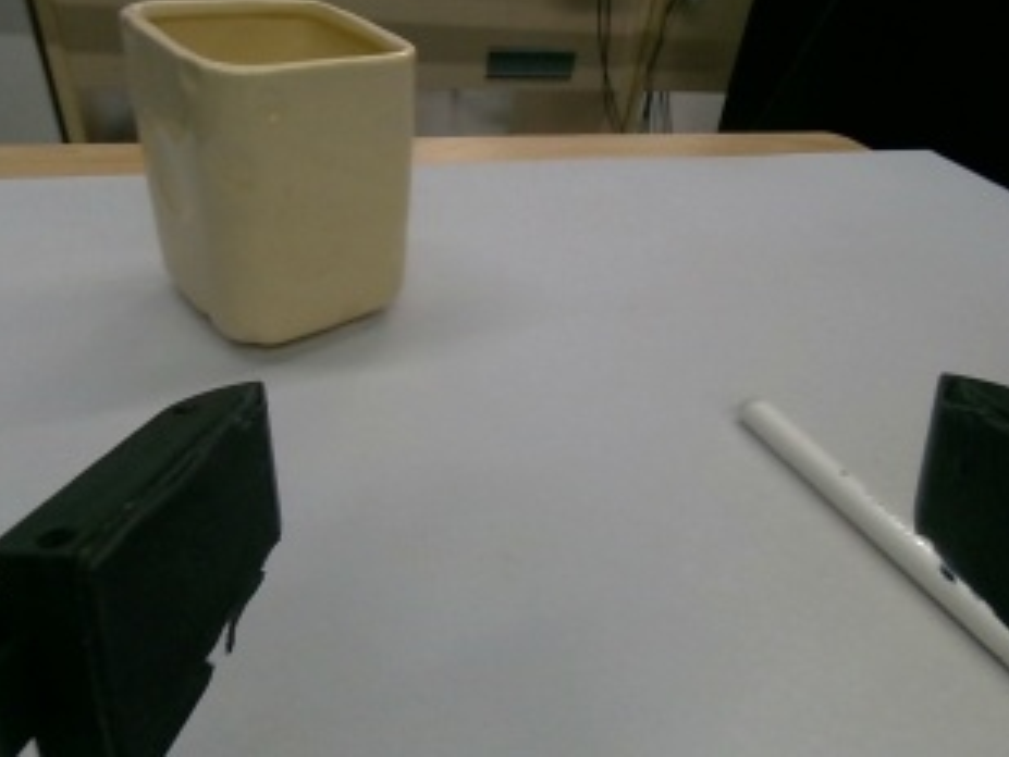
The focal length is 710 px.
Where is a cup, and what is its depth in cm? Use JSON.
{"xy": [269, 79], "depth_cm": 21.5}
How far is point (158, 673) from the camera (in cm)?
6.6
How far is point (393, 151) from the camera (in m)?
0.261
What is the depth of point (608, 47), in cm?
158.1
